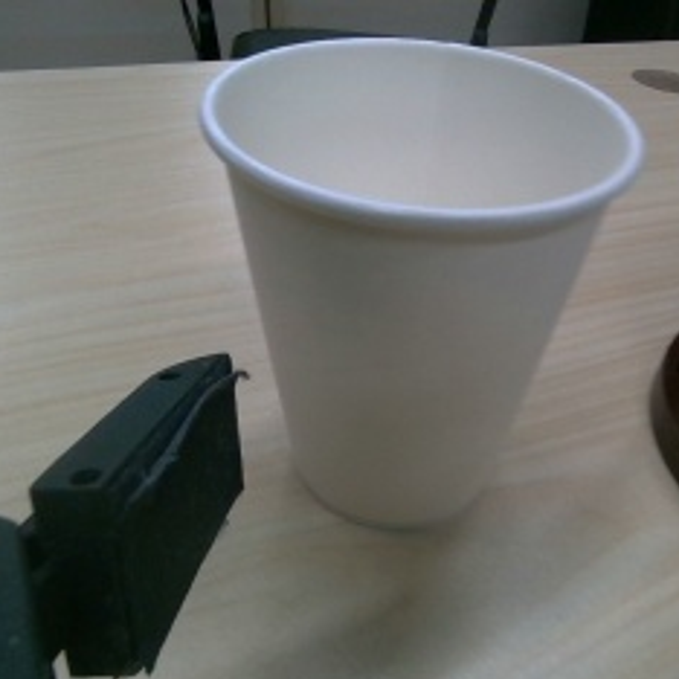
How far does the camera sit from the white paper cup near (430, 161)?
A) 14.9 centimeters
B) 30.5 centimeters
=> A
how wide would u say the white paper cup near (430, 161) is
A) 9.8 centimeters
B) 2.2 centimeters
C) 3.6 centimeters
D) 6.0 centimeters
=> D
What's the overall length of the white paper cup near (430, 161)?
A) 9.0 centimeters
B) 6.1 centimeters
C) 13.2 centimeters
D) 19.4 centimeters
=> A
